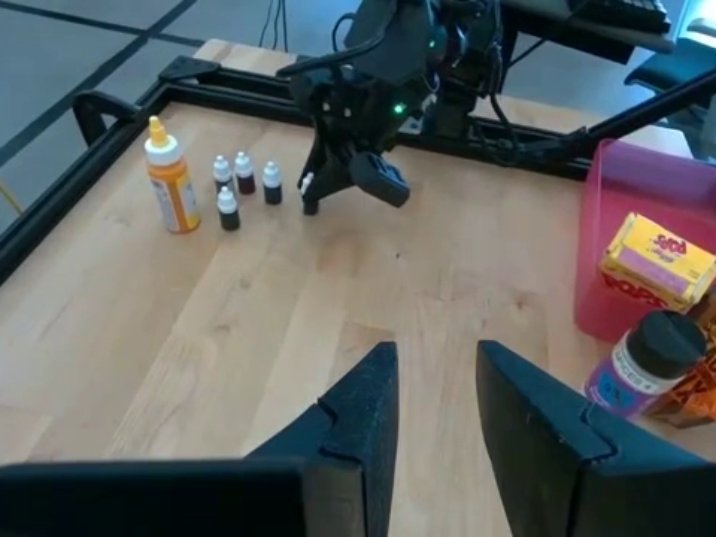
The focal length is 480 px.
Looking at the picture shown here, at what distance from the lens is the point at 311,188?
0.492 meters

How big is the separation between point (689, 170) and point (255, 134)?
0.528m

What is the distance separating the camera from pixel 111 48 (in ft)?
7.787

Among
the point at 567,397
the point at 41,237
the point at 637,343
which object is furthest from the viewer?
the point at 41,237

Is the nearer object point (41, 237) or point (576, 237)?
point (41, 237)

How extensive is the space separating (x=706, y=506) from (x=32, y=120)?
2395 millimetres

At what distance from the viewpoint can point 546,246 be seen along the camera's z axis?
0.516 m

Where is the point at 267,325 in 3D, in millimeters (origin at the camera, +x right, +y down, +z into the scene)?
(-78, 50, 428)

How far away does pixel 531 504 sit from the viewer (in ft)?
0.239

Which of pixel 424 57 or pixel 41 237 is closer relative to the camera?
pixel 424 57

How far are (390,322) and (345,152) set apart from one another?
0.160 meters

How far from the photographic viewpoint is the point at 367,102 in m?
0.414

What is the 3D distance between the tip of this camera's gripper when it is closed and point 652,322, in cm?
27.9

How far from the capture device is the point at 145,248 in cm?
47.6

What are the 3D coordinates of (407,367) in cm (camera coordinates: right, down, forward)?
(4.3, 8.4, 40.9)

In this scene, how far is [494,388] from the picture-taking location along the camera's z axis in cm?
8.9

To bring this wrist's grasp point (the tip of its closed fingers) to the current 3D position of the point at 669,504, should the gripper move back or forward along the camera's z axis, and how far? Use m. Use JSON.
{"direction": "back", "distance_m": 0.067}

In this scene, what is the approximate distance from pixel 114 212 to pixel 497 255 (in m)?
0.396

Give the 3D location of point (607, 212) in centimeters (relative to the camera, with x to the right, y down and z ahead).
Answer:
(29.8, -6.7, 55.6)

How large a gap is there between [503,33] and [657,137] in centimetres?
30.6

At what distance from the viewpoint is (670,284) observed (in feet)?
1.146

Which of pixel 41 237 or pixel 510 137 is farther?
pixel 510 137

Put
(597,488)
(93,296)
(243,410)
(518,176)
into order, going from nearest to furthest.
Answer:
1. (597,488)
2. (243,410)
3. (93,296)
4. (518,176)

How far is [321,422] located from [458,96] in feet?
1.863

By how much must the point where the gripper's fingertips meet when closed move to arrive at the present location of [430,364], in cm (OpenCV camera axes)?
(4.5, 6.3, 30.4)

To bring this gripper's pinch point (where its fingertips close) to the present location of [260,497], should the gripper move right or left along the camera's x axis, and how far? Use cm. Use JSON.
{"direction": "left", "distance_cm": 2.5}

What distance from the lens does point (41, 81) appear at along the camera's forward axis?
214.4cm
